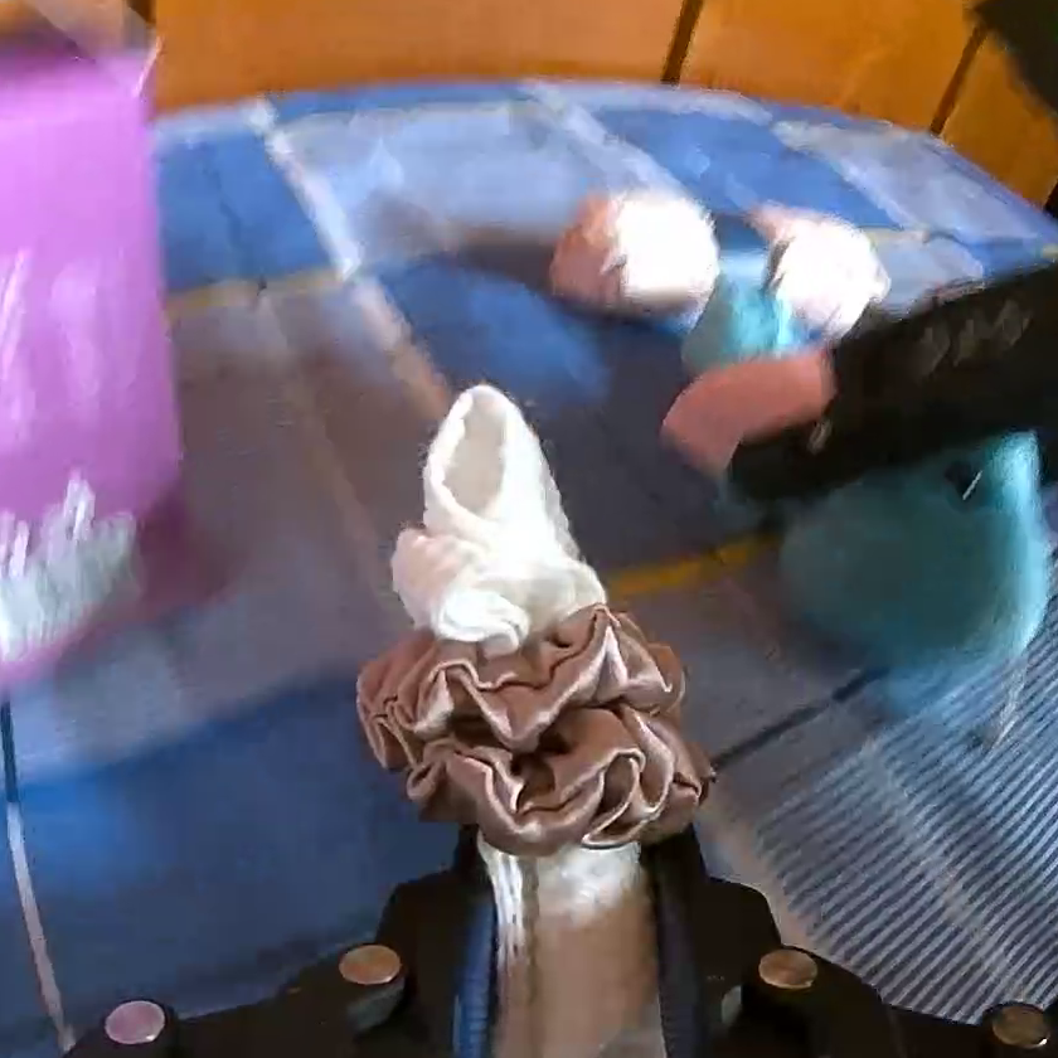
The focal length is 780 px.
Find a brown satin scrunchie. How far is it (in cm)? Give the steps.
Position in the image: (554, 743)
Edge pixels: (522, 647), (550, 852)
Size in pixels = √((550 − 522)² + (852 − 647)²) = 207 px
True size ≈ 2.5 cm
Distance from the camera = focal length × true size ÷ size in pixels = 780 × 2.5 ÷ 207 = 9.4 cm
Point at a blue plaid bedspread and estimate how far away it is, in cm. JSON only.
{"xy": [176, 823], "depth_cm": 12.6}
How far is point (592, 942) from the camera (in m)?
0.092
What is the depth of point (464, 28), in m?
0.386
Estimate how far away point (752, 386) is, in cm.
20.3
